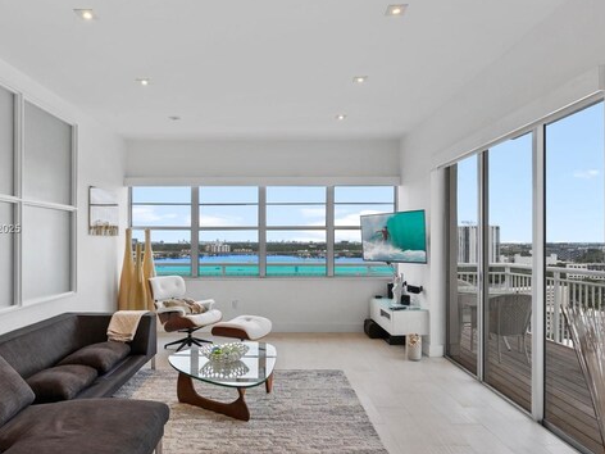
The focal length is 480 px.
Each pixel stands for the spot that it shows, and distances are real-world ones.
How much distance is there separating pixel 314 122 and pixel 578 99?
10.9ft

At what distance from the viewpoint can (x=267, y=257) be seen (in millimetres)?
7017

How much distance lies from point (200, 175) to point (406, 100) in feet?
10.2

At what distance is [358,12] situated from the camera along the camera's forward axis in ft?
9.78

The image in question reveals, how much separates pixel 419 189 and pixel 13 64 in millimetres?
4460

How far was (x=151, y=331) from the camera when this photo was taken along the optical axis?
4198 millimetres

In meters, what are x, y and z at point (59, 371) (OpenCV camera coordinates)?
(-1.64, 0.97, 3.13)

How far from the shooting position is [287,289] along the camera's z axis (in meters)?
6.87

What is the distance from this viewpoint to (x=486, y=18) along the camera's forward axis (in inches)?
124

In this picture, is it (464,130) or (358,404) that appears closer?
(358,404)

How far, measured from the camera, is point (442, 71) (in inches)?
162

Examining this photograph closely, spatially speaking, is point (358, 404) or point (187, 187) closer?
point (358, 404)

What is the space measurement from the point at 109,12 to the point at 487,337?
3937mm

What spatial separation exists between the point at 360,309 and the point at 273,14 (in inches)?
186

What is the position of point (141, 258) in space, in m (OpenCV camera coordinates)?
(-2.22, 0.43, 6.50)

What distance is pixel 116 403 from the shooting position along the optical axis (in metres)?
2.54

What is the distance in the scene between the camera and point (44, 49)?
3409mm

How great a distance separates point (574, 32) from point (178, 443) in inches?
135

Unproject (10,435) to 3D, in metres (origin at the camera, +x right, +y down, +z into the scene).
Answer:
(-1.39, 0.99, 2.20)

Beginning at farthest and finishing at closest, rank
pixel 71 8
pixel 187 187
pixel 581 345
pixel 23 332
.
1. pixel 187 187
2. pixel 23 332
3. pixel 71 8
4. pixel 581 345

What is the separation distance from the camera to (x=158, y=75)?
403 centimetres

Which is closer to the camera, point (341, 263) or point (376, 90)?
point (376, 90)

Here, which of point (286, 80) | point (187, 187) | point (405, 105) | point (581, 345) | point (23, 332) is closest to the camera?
point (581, 345)
